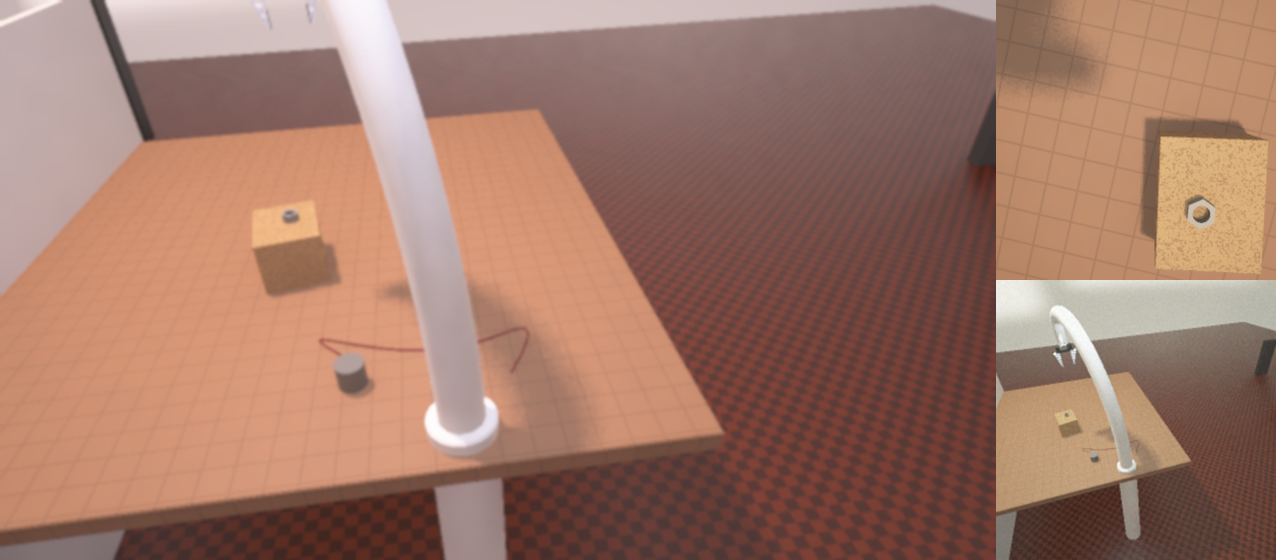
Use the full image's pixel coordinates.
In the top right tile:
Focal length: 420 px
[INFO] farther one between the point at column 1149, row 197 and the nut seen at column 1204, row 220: point at column 1149, row 197
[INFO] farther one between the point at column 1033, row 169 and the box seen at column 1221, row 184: point at column 1033, row 169
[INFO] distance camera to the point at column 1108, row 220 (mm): 512
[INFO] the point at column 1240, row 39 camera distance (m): 0.489
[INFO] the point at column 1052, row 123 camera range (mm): 504
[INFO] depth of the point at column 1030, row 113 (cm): 50.4
